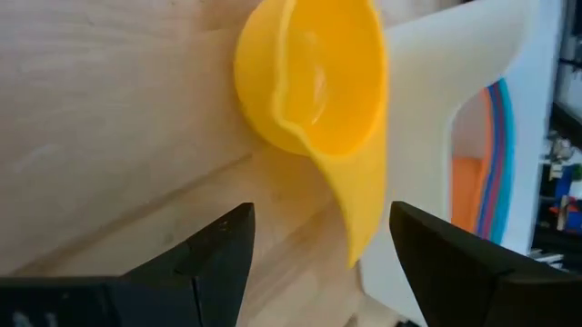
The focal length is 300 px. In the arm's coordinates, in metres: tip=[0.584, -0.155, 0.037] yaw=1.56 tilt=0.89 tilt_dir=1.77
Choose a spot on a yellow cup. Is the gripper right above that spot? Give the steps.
Yellow cup: pixel (312, 58)
Spot straight below the gripper: (265, 202)
Offset right in the picture ≈ 0.018 m
Offset up in the picture ≈ 0.061 m
Picture right, in the arm's axes = (cos(yaw), sin(yaw)) = (cos(1.56), sin(1.56)) = (0.011, 1.000)
Picture up, in the arm's axes = (-sin(yaw), cos(yaw)) = (-1.000, 0.011)
Move = offset right · picture right + offset up · picture up = 0.018 · (0.011, 1.000) + 0.061 · (-1.000, 0.011) = (-0.061, 0.019) m
Goal = tip + move = (0.584, -0.155) + (-0.061, 0.019) = (0.523, -0.136) m
Distance to move = √((-0.061)² + 0.019²) = 0.064 m
Lined up (within 0.02 m)? 0.064 ≥ 0.02, so no
